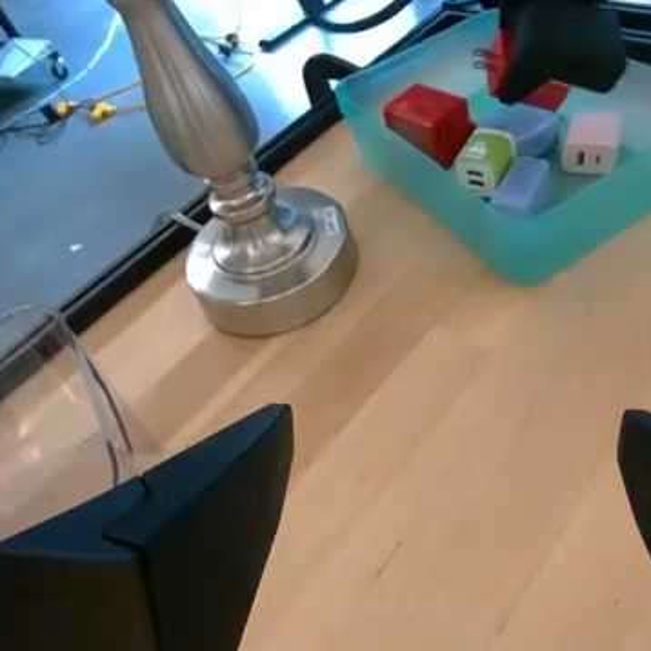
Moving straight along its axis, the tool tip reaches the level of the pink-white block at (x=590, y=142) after 0.38 metres.
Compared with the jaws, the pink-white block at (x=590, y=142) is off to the right.
